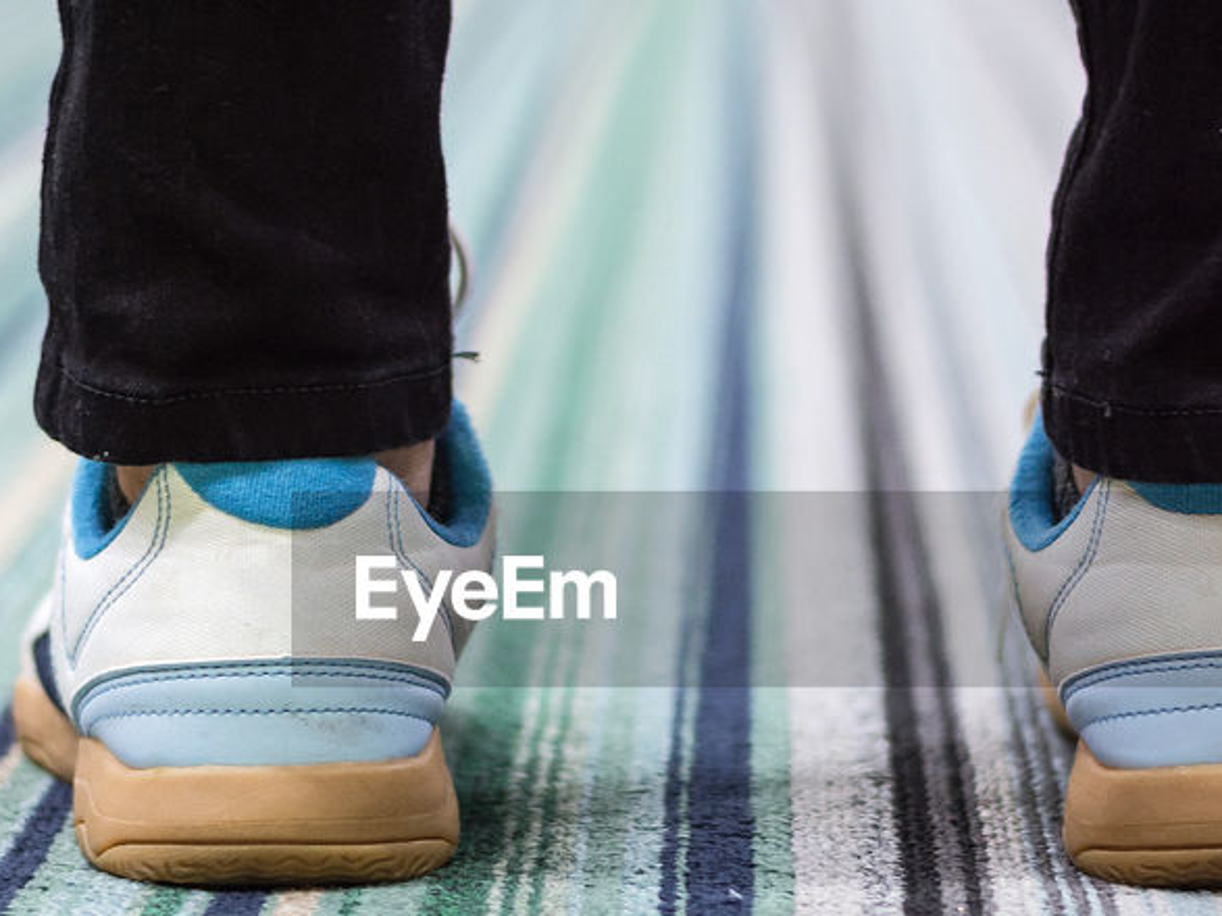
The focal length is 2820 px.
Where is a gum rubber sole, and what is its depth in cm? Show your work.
Pixel: (244, 810)
Endpoints: (26, 756), (459, 837)
Span in pixels = √((459 - 26)² + (837 - 756)²) = 441 px
Physical span ≈ 9.2 cm
Depth = focal length × physical span / span in pixels = 2820 × 9.2 / 441 = 58.8 cm
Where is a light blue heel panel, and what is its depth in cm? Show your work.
Pixel: (261, 715)
Endpoints: (73, 717), (440, 713)
Span in pixels = √((440 - 73)² + (717 - 713)²) = 367 px
Physical span ≈ 7.6 cm
Depth = focal length × physical span / span in pixels = 2820 × 7.6 / 367 = 58.4 cm
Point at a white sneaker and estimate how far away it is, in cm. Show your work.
Pixel: (255, 667)
Endpoints: (80, 827), (484, 463)
Span in pixels = √((484 - 80)² + (827 - 463)²) = 544 px
Physical span ≈ 11.3 cm
Depth = focal length × physical span / span in pixels = 2820 × 11.3 / 544 = 58.6 cm
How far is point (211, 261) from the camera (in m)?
0.556
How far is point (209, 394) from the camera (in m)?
0.566
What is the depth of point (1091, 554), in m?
0.589
